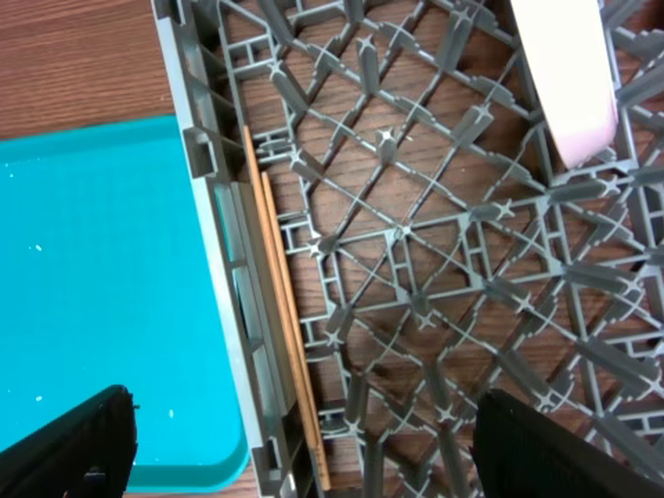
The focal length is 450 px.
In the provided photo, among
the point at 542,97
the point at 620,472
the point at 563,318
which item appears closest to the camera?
the point at 620,472

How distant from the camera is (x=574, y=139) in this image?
18.4cm

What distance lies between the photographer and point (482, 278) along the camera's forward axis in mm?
319

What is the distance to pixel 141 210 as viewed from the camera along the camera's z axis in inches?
14.37

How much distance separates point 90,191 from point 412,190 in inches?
10.54

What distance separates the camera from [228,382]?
361 millimetres

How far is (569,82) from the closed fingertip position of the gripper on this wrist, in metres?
0.15

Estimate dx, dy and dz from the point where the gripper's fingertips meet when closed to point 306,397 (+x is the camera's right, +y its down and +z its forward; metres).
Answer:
(-0.012, 0.072, 0.228)

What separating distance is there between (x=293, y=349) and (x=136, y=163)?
0.662 ft

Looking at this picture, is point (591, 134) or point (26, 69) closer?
point (591, 134)

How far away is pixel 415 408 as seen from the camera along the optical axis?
0.34 metres

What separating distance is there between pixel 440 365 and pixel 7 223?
1.267ft

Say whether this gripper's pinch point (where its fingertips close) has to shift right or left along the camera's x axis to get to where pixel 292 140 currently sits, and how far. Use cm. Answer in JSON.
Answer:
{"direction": "left", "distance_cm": 2.3}

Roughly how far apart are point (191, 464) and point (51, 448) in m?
0.35

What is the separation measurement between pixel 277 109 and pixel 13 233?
10.32 inches

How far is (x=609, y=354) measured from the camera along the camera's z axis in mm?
298

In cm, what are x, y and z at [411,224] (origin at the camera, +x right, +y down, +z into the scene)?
(5.6, -1.7, 32.6)

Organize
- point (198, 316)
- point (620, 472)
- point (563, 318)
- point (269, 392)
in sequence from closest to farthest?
point (620, 472)
point (269, 392)
point (563, 318)
point (198, 316)

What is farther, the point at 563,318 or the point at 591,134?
the point at 563,318

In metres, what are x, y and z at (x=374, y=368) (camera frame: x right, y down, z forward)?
(0.031, 0.090, 0.343)

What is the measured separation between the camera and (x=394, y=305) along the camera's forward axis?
1.079ft

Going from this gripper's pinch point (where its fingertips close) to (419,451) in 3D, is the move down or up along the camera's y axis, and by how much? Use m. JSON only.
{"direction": "down", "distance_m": 0.117}

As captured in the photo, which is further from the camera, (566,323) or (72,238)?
(72,238)

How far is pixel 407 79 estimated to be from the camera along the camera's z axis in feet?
1.08

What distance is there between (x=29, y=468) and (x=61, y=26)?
429mm

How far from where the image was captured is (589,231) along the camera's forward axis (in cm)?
31.6

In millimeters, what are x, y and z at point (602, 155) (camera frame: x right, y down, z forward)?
(176, -61, 303)
